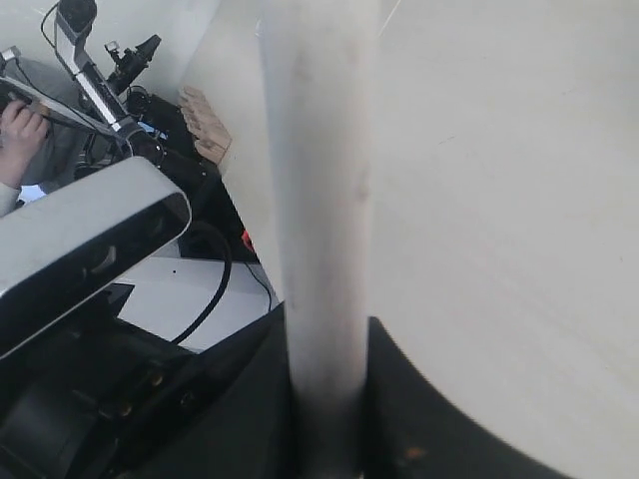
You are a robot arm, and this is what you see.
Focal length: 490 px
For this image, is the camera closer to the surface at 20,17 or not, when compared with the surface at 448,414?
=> No.
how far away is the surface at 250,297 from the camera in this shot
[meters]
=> 1.33 m.
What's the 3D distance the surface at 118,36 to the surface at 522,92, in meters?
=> 1.60 m.
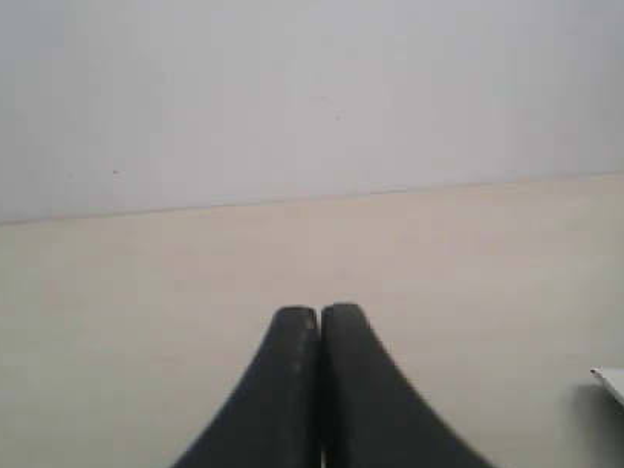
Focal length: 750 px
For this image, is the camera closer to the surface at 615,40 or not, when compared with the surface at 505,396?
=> No.
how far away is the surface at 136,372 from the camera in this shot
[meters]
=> 0.50 m.
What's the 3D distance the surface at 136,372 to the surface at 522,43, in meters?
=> 0.43 m.
